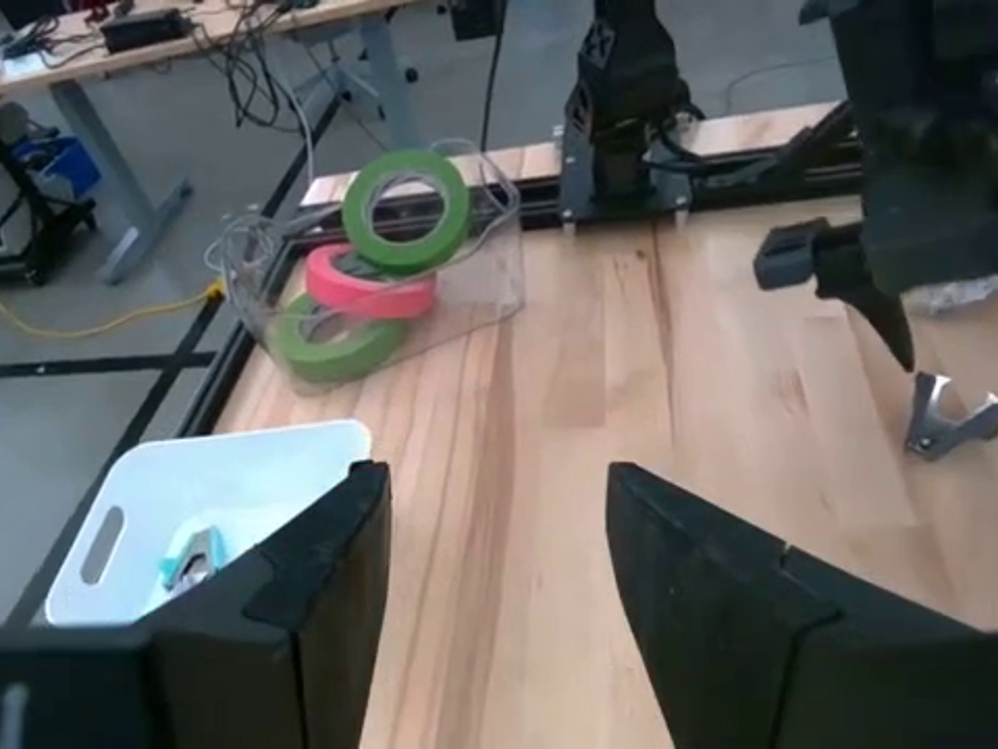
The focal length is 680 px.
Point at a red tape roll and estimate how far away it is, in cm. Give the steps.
Position in the image: (369, 298)
Endpoints: (305, 263), (427, 311)
Apparent size = √((427 - 305)² + (311 - 263)²) = 131 px
True size ≈ 11.8 cm
Depth = focal length · true size / apparent size = 680 · 11.8 / 131 = 61.3 cm
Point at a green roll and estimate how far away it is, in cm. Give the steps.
Position in the image: (402, 259)
Endpoints: (349, 240), (462, 183)
Apparent size = √((462 - 349)² + (240 - 183)²) = 127 px
True size ≈ 11.6 cm
Depth = focal length · true size / apparent size = 680 · 11.6 / 127 = 62.1 cm
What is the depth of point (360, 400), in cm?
58.4
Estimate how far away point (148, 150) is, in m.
3.548
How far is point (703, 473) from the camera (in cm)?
45.3
